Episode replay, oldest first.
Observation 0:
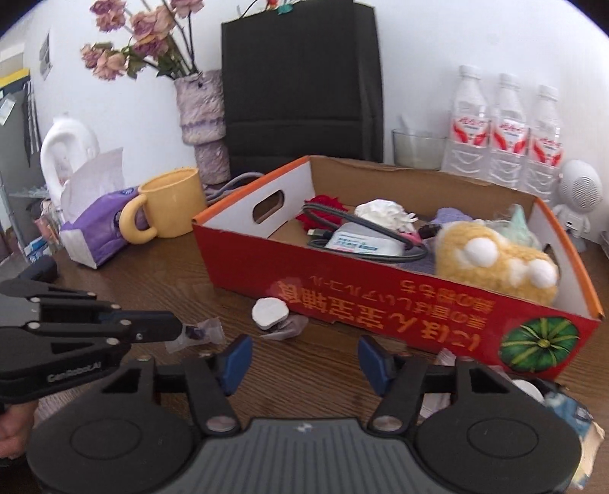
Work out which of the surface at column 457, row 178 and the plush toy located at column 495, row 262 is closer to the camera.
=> The plush toy located at column 495, row 262.
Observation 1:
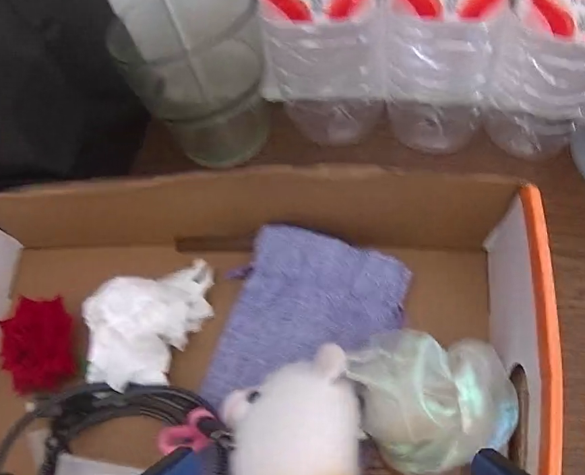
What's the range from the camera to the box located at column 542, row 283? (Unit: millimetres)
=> Roughly 184 millimetres.
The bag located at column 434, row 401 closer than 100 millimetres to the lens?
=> No.
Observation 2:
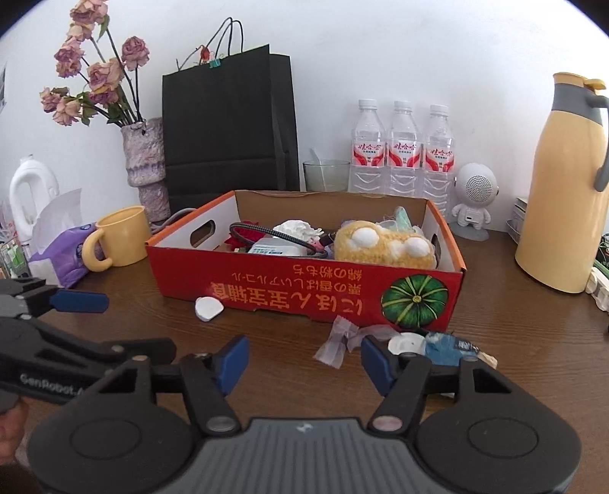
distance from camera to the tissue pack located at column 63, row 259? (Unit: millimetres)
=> Roughly 317 millimetres.
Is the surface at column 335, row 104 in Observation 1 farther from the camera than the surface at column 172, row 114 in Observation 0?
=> No.
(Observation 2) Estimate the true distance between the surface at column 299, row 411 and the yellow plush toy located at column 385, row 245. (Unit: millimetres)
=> Roughly 163 millimetres.
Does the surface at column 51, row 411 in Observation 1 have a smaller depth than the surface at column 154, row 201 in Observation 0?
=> Yes.
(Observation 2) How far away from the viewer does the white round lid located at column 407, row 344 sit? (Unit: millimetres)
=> Roughly 224 millimetres.
